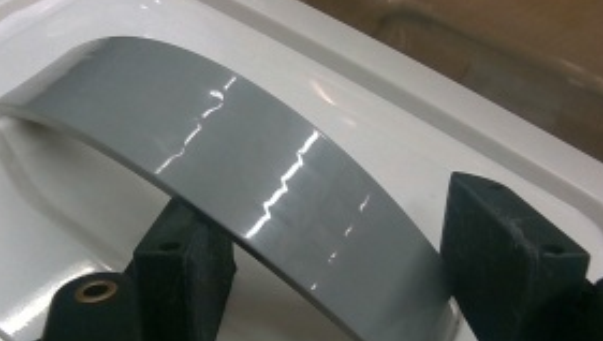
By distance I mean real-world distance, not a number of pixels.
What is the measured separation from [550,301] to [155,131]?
0.07 meters

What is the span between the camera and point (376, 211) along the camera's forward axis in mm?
94

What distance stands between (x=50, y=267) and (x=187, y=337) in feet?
0.29

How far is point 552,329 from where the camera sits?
0.251 ft

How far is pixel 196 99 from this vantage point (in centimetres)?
9.2

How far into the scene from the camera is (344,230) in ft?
0.29

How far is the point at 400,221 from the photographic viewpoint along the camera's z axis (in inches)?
3.81

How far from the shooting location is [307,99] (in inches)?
8.02

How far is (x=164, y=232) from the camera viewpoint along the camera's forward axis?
0.249 feet

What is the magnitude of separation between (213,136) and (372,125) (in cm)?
11.8

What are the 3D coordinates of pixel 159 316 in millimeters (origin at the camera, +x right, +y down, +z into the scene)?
(-22, 23, 71)

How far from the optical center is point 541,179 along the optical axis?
0.18 meters

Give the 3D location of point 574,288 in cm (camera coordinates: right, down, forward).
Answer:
(4.4, 1.9, 7.5)

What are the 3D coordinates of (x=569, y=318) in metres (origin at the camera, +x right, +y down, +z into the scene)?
(0.044, 0.024, 0.076)

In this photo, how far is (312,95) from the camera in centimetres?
20.5

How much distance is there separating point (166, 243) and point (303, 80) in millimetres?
147
